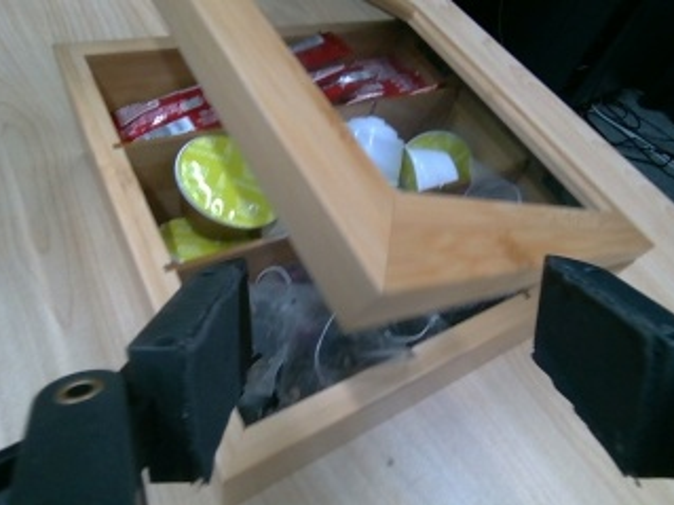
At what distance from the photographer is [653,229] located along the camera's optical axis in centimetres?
37.8

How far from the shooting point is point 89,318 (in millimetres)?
234

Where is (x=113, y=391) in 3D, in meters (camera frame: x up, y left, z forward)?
(-0.019, 0.030, 0.062)

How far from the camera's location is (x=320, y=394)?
16.0 cm

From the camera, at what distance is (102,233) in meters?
0.263

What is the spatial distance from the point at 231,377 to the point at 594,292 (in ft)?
0.217

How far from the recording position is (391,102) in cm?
27.3

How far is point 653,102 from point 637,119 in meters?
0.177

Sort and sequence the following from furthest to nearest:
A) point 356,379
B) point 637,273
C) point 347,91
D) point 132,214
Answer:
1. point 637,273
2. point 347,91
3. point 132,214
4. point 356,379

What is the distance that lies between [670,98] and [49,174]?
227.6cm

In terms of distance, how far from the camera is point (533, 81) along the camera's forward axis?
18.72 inches

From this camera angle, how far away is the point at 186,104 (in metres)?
0.260

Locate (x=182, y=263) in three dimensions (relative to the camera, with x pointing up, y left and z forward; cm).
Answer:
(-0.4, 5.9, 18.0)

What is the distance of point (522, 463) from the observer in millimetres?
237

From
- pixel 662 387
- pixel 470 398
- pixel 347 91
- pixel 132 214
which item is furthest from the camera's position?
pixel 347 91

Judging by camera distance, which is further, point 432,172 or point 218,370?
point 432,172

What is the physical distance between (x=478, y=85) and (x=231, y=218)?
0.186 metres

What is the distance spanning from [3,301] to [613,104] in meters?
2.153

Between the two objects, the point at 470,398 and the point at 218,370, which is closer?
the point at 218,370

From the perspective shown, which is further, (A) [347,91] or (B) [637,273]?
(B) [637,273]

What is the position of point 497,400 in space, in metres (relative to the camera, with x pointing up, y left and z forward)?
(-0.084, -0.091, 0.256)

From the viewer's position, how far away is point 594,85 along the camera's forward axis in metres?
1.542

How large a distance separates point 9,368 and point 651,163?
1.974 metres
